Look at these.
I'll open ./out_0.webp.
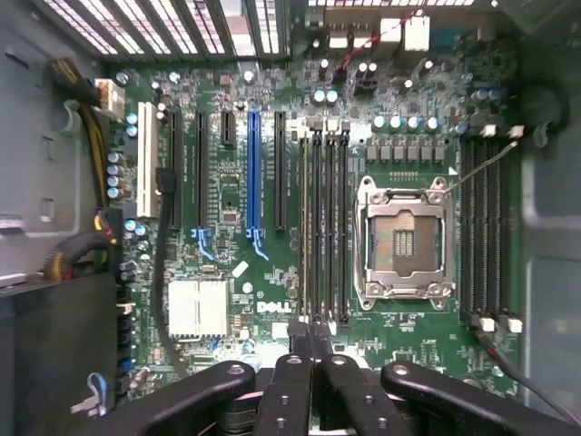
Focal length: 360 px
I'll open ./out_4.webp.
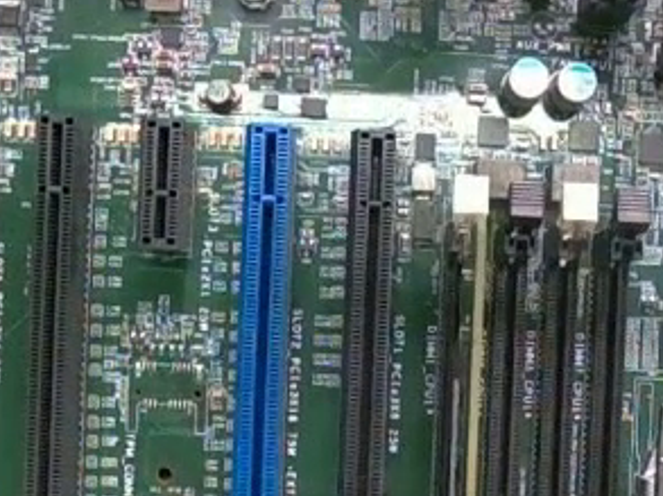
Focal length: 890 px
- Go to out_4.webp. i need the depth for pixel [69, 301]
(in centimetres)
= 18.3
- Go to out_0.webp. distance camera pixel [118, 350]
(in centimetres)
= 27.4
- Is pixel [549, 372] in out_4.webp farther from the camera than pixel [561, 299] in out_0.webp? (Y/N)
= N
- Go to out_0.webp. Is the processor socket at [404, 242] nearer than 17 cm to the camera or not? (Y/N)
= N
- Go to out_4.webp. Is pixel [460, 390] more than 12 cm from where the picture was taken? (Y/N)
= Y
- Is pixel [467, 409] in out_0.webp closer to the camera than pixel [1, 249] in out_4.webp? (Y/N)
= Y
